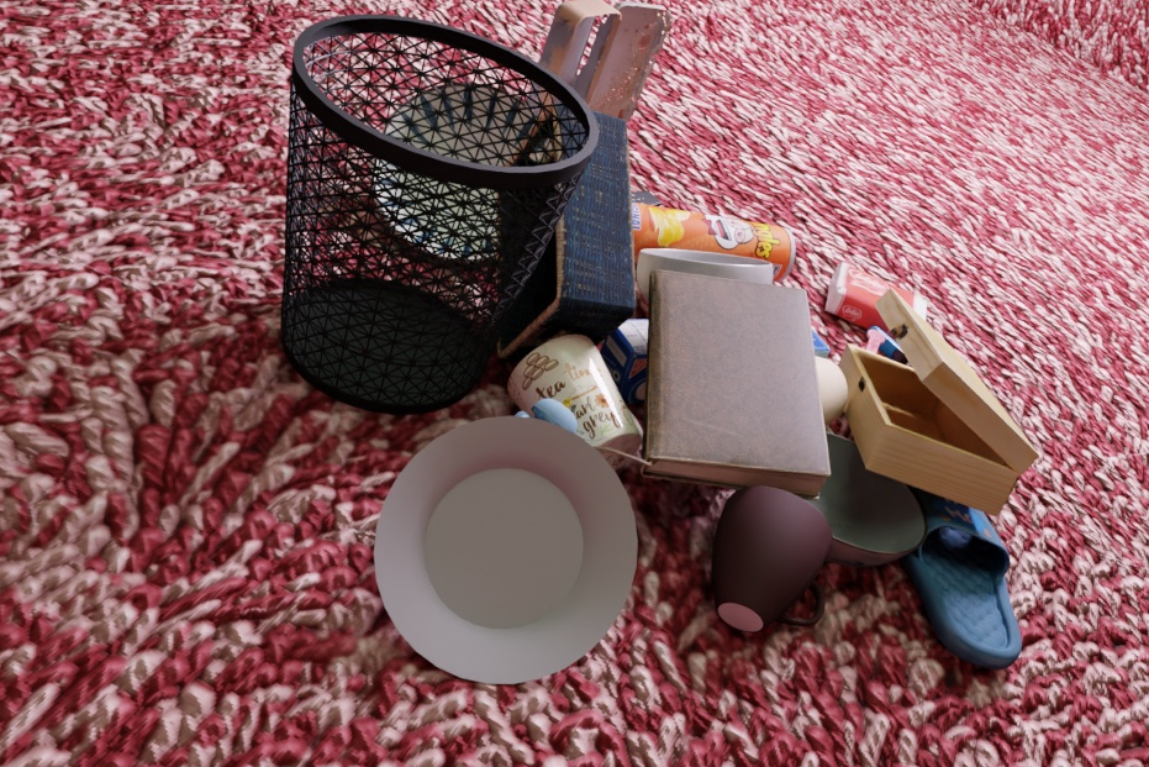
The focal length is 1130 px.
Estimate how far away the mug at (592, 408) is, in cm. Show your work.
Opposite edges: (545, 341), (615, 469)
Physical size ~ 12.0 cm
Size in the image = sqrt((615 - 545)**2 + (469 - 341)**2) = 146 px
Distance = focal length * physical size / size in the image = 1130 * 12.0 / 146 = 92.9 cm
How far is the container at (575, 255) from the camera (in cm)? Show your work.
Opposite edges: (623, 120), (512, 361)
Physical size ~ 22.9 cm
Size in the image = sqrt((623 - 512)**2 + (361 - 120)**2) = 265 px
Distance = focal length * physical size / size in the image = 1130 * 22.9 / 265 = 97.6 cm
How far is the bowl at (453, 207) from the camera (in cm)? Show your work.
Opposite edges: (376, 163), (545, 163)
Physical size ~ 16.4 cm
Size in the image = 545 - 376 = 169 px
Distance = focal length * physical size / size in the image = 1130 * 16.4 / 169 = 109.7 cm
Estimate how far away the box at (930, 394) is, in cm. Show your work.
Opposite edges: (846, 349), (1006, 502)
Physical size ~ 20.3 cm
Size in the image = sqrt((1006 - 846)**2 + (502 - 349)**2) = 221 px
Distance = focal length * physical size / size in the image = 1130 * 20.3 / 221 = 103.8 cm
